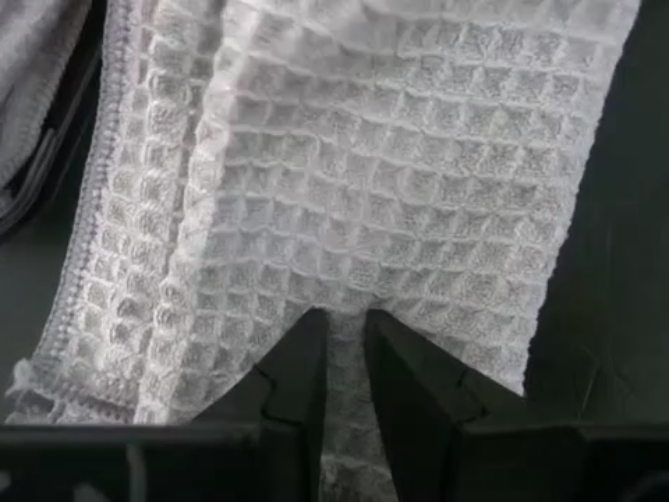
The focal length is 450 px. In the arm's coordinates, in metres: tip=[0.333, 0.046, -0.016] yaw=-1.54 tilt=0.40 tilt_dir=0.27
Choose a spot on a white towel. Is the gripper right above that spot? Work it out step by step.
White towel: pixel (337, 301)
Going straight down, the gripper lands at: (349, 334)
Offset right in the image ≈ -0.003 m
Offset up in the image ≈ 0.008 m
Image right, in the arm's axes = (cos(yaw), sin(yaw)) = (cos(-1.54), sin(-1.54)) = (0.031, -1.000)
Image up, in the arm's axes = (-sin(yaw), cos(yaw)) = (1.000, 0.031)
Move = offset right * image right + offset up * image up = -0.003 * (0.031, -1.000) + 0.008 * (1.000, 0.031) = (0.008, 0.003) m
Goal = tip + move = (0.333, 0.046) + (0.008, 0.003) = (0.341, 0.049) m
Length of the move = sqrt(0.008^2 + 0.003^2) = 0.009 m
Lined up (within 0.02 m)? 0.009 < 0.02, so yes
